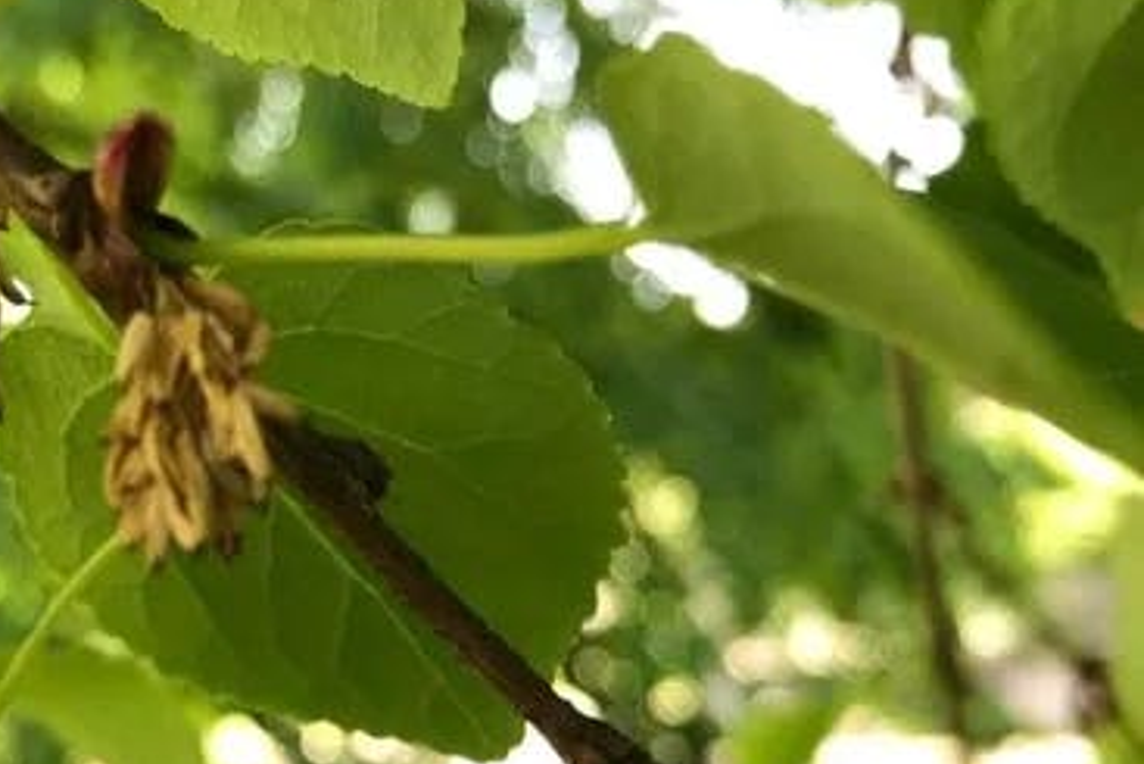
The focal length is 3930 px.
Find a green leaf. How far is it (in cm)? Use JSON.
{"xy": [450, 500], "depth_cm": 28.2}
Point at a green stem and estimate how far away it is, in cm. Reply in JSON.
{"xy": [406, 247], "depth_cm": 23.5}
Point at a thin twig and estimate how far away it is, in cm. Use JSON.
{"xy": [952, 653], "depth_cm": 47.0}
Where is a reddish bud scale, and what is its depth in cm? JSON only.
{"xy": [132, 169], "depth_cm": 23.3}
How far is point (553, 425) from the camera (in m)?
0.28
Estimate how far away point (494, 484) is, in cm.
28.2
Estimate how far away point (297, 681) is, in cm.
28.9
